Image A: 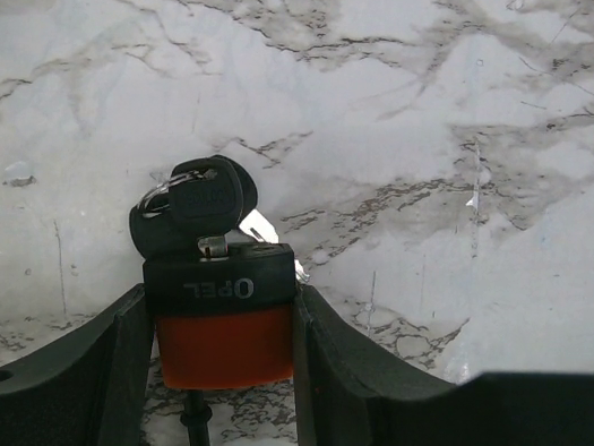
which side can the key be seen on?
left
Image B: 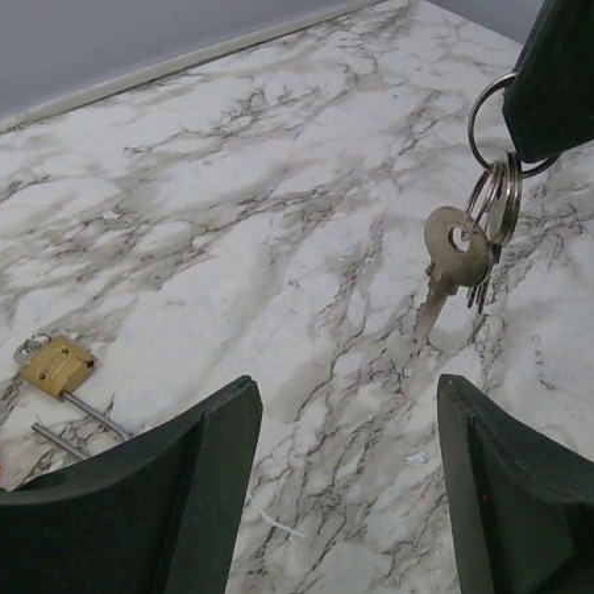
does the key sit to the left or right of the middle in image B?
right
